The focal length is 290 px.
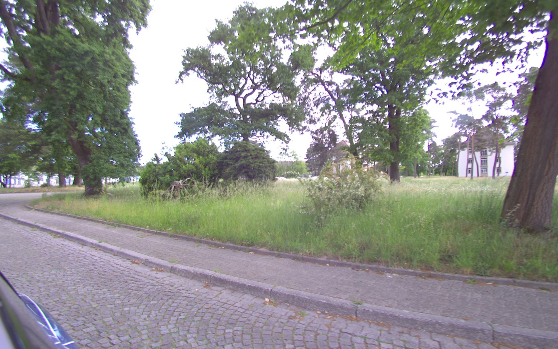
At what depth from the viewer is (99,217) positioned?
1021 cm

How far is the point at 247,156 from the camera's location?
1580cm

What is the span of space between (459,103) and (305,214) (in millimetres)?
67097

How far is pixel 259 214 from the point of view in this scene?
26.1 feet

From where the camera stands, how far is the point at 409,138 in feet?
98.5

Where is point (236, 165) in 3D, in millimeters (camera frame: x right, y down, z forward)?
(-2045, -411, 15488)

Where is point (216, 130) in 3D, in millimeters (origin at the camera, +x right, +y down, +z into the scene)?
(-3802, -2738, 18875)

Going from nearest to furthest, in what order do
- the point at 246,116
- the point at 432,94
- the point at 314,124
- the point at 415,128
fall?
the point at 432,94
the point at 246,116
the point at 415,128
the point at 314,124

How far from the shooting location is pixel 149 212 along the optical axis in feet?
33.4

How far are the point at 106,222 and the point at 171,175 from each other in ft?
21.3

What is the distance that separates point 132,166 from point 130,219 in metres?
13.4

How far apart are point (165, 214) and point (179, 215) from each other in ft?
1.30

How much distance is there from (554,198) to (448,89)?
2615 millimetres

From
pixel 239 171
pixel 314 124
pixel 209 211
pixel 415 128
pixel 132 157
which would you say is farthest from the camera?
pixel 314 124

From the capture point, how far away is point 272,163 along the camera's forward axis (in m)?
16.5

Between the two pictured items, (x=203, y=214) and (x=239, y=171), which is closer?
(x=203, y=214)

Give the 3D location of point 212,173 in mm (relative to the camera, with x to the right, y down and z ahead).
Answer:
(-3452, -25, 16171)

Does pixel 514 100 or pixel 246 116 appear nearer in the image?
pixel 246 116

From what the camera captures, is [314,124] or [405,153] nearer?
[405,153]

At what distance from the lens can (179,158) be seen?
15.7 metres

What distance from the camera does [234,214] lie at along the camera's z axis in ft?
25.2

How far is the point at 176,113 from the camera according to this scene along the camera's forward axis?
89.5ft

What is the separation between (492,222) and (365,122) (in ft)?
86.0
